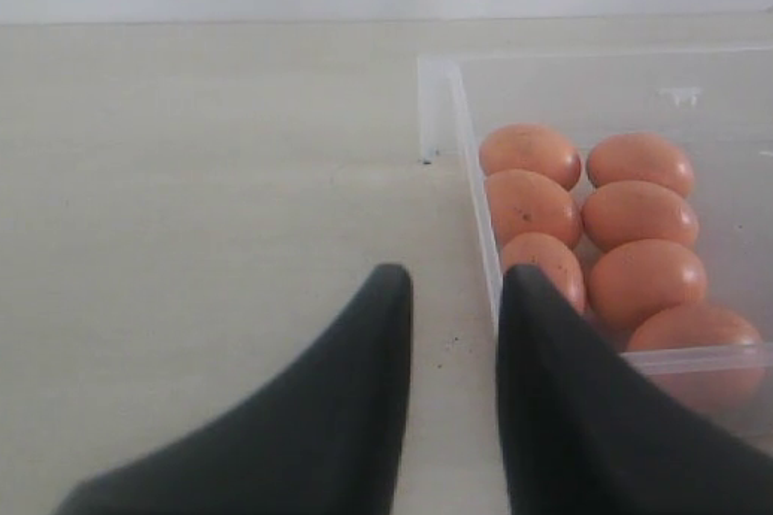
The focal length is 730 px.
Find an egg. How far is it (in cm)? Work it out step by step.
Position in the image: (631, 211)
Endpoints: (582, 217), (692, 211)
Apparent size = sqrt((692 - 582)^2 + (217 - 211)^2) = 110 px
Physical size: about 5.2 cm
Distance from the camera = focal length * physical size / apparent size = 730 * 5.2 / 110 = 34.5 cm
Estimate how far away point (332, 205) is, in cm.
41.2
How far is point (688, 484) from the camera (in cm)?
5.9
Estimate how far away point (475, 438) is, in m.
0.29
